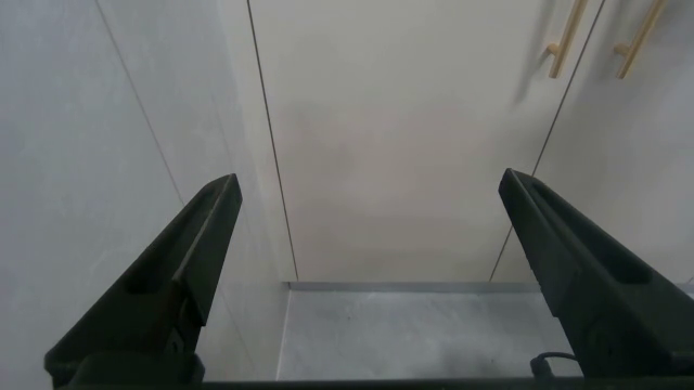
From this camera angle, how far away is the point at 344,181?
0.532 m

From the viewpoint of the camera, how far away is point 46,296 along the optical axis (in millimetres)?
179

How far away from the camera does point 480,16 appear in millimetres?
390

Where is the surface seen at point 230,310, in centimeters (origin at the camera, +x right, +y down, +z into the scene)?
(-14.0, 13.6, 42.9)

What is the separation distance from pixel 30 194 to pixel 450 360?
74.8 cm

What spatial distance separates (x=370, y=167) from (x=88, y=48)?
0.372m

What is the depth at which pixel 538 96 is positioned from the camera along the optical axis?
460 millimetres

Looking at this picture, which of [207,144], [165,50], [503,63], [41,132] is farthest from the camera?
[503,63]

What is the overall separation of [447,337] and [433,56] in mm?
590

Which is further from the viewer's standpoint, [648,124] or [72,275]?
[648,124]

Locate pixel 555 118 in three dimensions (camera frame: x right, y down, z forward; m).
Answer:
(0.290, -0.111, 0.480)

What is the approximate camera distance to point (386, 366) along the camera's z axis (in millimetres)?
716

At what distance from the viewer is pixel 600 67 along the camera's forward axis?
0.434m

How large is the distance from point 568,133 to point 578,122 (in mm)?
18

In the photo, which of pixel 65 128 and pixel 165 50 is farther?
pixel 165 50

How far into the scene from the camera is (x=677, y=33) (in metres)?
0.407

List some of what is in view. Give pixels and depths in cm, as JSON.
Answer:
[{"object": "grey floor", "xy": [412, 336], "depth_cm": 75.9}]

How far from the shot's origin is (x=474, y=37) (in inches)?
15.93
